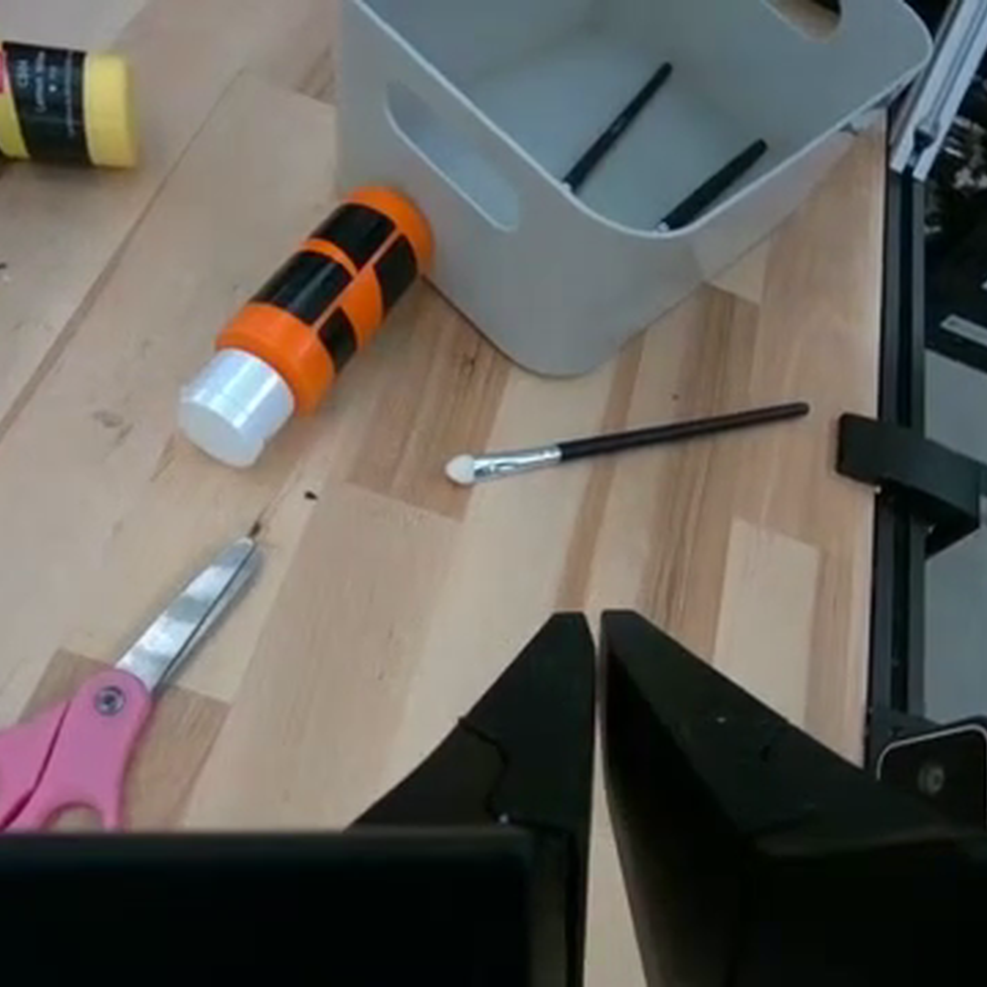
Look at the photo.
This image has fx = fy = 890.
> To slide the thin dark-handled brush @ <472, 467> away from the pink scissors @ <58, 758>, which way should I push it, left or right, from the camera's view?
right
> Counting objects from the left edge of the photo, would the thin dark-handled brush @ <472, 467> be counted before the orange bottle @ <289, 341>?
no
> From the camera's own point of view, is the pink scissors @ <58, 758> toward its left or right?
left
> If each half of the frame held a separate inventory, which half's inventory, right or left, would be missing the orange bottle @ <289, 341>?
right
